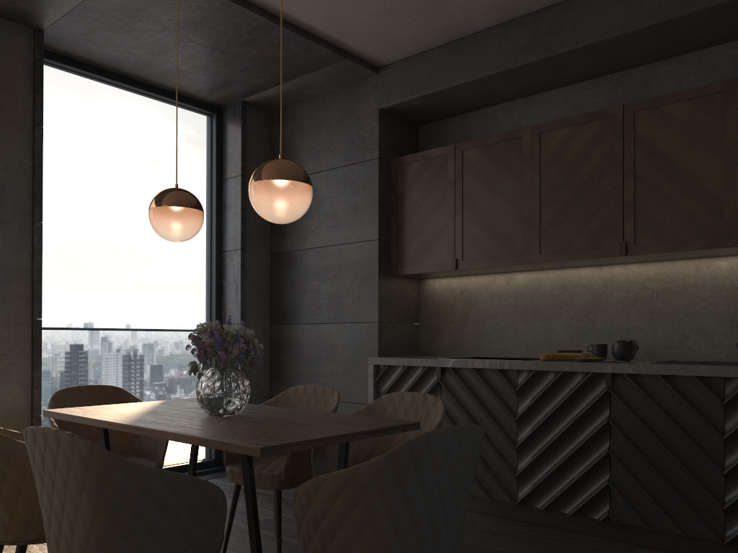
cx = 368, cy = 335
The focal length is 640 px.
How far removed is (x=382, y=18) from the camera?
12.8 feet

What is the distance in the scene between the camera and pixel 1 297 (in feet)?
12.5

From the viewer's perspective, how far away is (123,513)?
171cm

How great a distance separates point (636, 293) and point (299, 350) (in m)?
2.55

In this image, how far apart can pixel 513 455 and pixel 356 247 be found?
1.92 metres

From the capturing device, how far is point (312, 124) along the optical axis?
16.6 feet

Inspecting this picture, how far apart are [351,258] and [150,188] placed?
163 cm

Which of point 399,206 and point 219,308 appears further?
point 219,308

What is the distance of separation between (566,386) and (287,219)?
2018 mm

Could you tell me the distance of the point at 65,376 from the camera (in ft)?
14.3

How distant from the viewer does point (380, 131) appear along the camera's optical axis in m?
4.63

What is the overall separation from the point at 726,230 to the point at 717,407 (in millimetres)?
914

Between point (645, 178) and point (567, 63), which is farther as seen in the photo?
point (567, 63)

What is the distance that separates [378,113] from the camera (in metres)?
4.62

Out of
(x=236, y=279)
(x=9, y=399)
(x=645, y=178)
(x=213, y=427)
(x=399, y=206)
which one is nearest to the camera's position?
(x=213, y=427)

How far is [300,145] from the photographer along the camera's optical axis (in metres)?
5.15

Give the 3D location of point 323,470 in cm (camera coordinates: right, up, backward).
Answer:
(-20, -59, -278)

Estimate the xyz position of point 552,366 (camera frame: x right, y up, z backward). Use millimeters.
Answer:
(1042, -178, -3615)

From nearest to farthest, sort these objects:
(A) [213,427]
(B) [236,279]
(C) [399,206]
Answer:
(A) [213,427] → (C) [399,206] → (B) [236,279]

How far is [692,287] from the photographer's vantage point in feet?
12.1

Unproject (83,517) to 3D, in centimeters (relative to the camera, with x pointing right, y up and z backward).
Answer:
(-76, -49, -170)

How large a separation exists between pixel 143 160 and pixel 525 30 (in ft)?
9.40

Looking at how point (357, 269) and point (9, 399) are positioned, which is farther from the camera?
point (357, 269)
